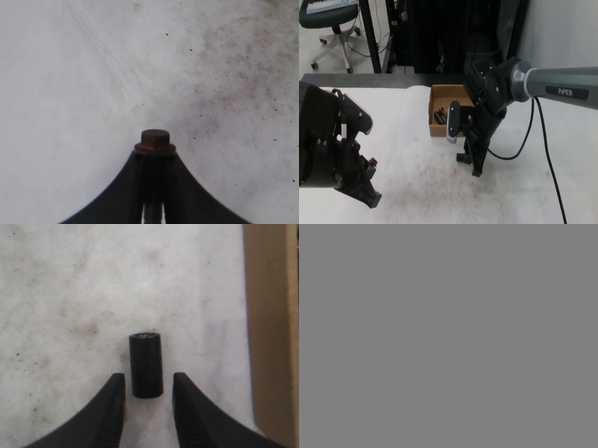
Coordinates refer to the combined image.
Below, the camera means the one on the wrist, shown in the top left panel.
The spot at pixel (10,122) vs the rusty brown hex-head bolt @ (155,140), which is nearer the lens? the rusty brown hex-head bolt @ (155,140)
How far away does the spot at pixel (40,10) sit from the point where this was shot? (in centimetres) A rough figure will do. 29 cm
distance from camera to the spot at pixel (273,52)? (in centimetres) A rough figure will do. 24 cm
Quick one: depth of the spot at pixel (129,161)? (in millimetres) 102 mm
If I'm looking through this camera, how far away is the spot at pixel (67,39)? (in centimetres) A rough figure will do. 28 cm
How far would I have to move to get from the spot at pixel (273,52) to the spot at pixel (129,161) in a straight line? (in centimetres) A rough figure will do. 21 cm
